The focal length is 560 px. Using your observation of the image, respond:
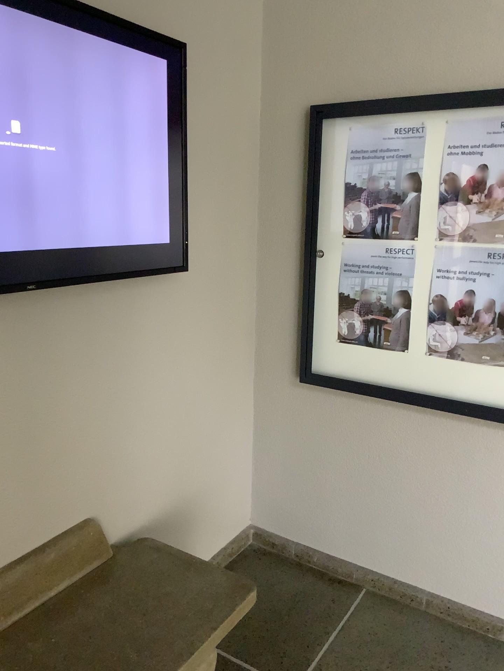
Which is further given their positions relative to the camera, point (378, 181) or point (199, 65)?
point (378, 181)

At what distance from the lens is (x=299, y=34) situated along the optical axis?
7.21 feet

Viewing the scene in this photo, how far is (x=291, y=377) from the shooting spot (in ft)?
8.18

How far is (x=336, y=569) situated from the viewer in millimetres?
2471

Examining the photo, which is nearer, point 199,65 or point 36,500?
point 36,500

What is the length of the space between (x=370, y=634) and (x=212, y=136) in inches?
78.6

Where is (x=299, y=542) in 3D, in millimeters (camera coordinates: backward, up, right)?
(-2609, -1004, 226)

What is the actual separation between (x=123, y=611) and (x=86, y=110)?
1412 millimetres

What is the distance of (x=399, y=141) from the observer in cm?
205

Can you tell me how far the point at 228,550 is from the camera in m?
2.63

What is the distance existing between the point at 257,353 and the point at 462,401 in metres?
0.92

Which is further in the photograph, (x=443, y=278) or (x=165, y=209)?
(x=443, y=278)

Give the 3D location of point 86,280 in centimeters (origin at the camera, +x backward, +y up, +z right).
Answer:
(-163, 14, -48)

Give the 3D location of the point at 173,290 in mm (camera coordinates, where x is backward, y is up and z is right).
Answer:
(-2061, 137, -287)

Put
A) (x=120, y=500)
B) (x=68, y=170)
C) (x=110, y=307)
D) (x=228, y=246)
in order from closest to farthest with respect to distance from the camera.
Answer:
1. (x=68, y=170)
2. (x=110, y=307)
3. (x=120, y=500)
4. (x=228, y=246)

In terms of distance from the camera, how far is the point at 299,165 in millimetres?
2287

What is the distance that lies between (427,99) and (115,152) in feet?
3.66

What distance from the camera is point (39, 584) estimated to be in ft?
5.37

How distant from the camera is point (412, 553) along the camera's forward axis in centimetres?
232

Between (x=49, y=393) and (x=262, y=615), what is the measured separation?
1.28m

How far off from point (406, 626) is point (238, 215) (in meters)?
1.78

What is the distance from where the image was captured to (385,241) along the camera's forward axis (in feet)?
7.07

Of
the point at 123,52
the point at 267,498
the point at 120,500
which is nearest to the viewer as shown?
the point at 123,52
